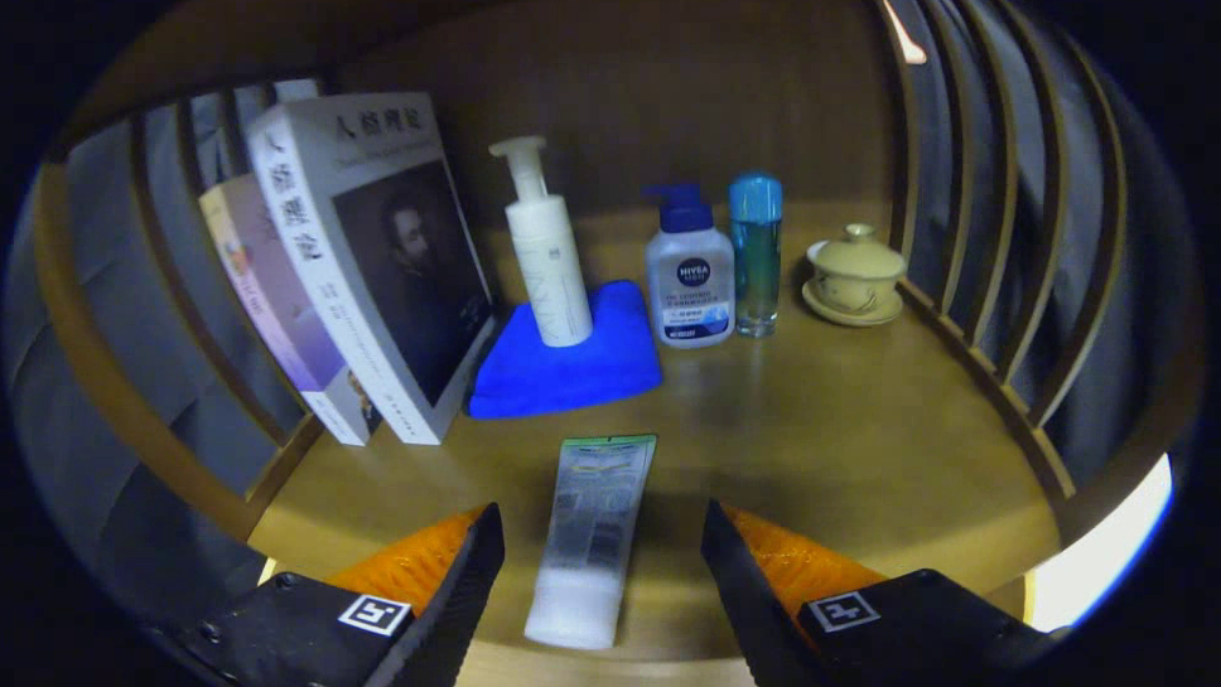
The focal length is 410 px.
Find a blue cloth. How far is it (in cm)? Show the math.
Location: (534, 377)
Opposite edges: (477, 375), (649, 332)
Size in the image = √((649 − 477)² + (375 − 332)²) = 177 px
Real size ≈ 13.0 cm
Distance = focal length × real size / size in the image = 410 × 13.0 / 177 = 30.1 cm
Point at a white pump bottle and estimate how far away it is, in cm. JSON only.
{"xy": [540, 223], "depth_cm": 26.1}
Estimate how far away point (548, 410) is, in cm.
27.7
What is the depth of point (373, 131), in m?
0.190
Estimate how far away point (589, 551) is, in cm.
16.5
